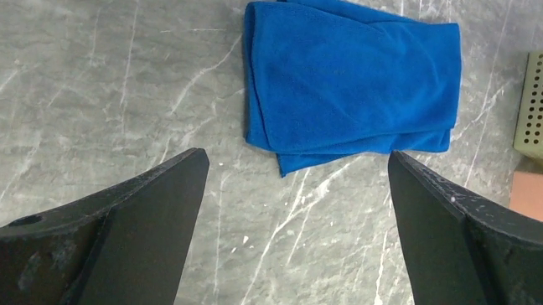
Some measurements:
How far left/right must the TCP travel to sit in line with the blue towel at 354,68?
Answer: Right 49 millimetres.
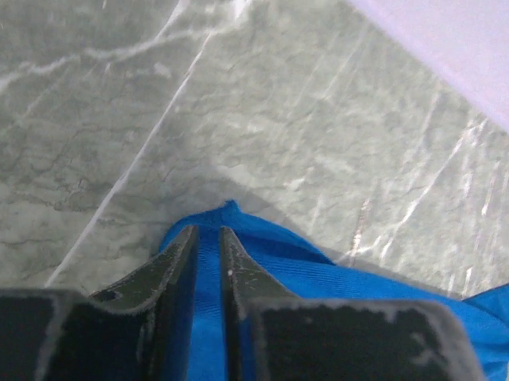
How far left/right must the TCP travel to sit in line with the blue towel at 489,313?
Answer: Right 33 millimetres.
